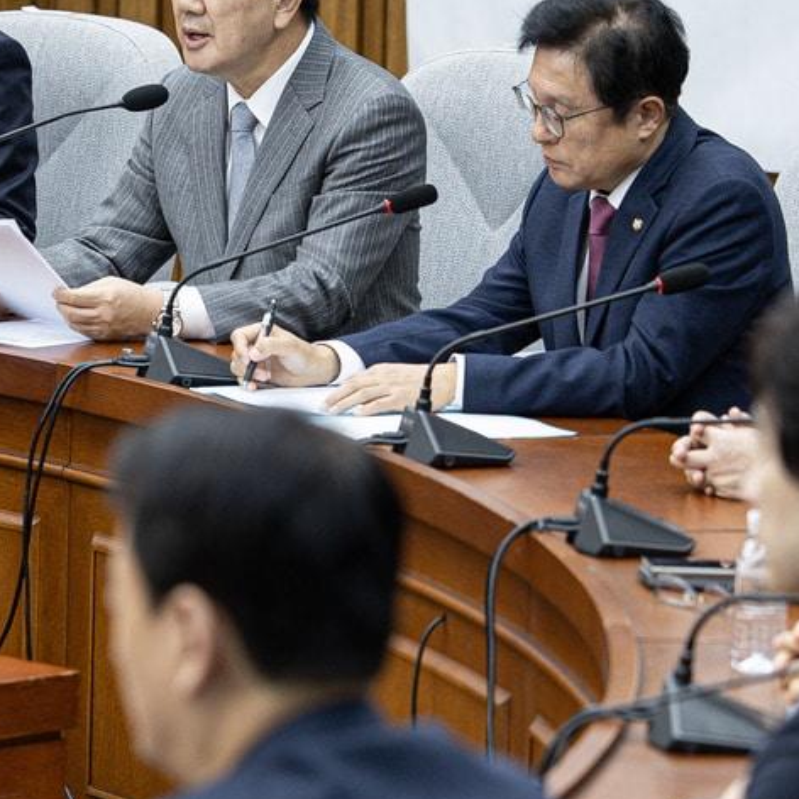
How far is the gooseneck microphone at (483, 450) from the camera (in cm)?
634.0
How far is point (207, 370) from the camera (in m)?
7.258
